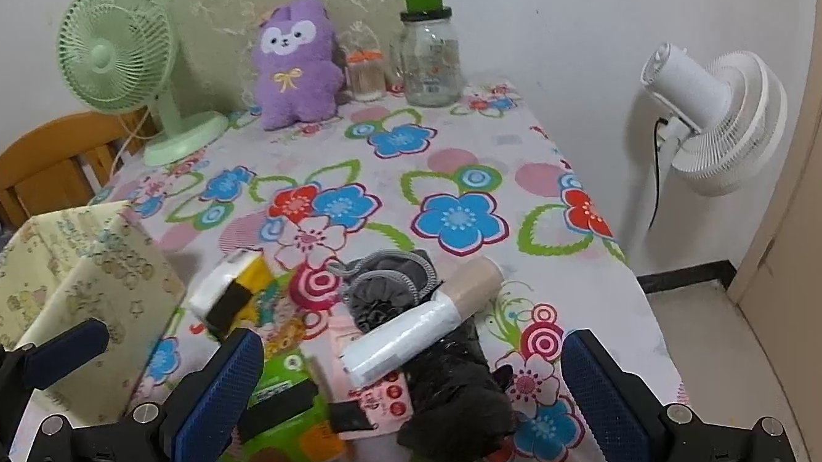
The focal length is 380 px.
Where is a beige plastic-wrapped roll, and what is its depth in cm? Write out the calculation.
Location: (399, 339)
Endpoints: (348, 375), (499, 268)
Apparent size = sqrt((499 - 348)^2 + (375 - 268)^2) = 185 px
Real size: about 9.6 cm
Depth = focal length * real size / apparent size = 380 * 9.6 / 185 = 19.7 cm
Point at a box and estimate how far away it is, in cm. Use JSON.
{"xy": [104, 251], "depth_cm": 19.3}
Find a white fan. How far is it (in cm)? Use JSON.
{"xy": [723, 131], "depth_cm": 44.4}
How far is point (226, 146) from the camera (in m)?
0.521
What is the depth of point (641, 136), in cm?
70.5
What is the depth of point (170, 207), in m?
0.403
